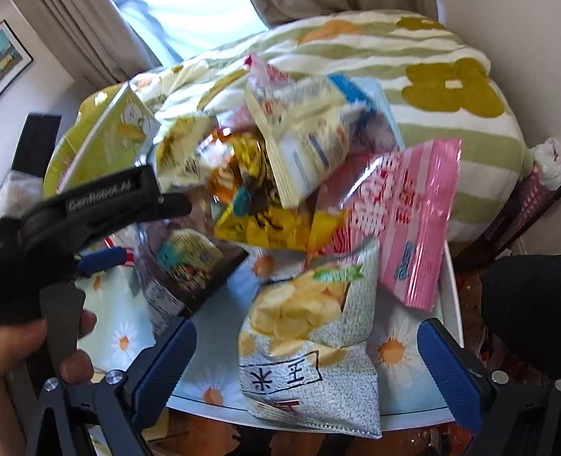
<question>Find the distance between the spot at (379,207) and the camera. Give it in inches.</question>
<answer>~5.9in</answer>
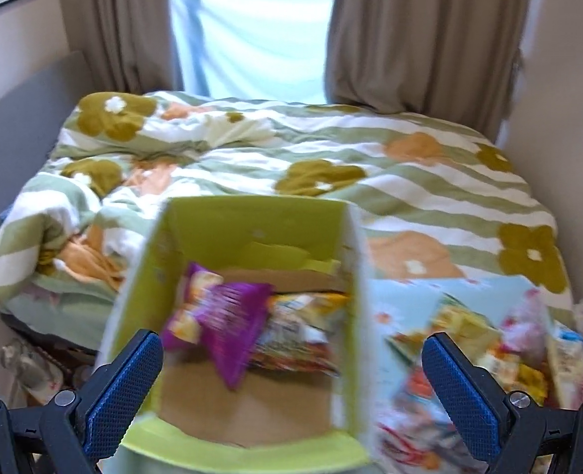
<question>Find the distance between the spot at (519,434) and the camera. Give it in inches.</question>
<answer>~1.9in</answer>
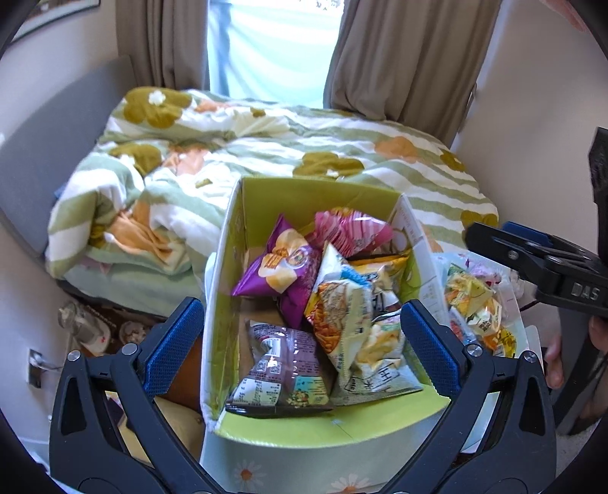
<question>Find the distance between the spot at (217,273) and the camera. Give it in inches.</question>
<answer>~8.6in</answer>
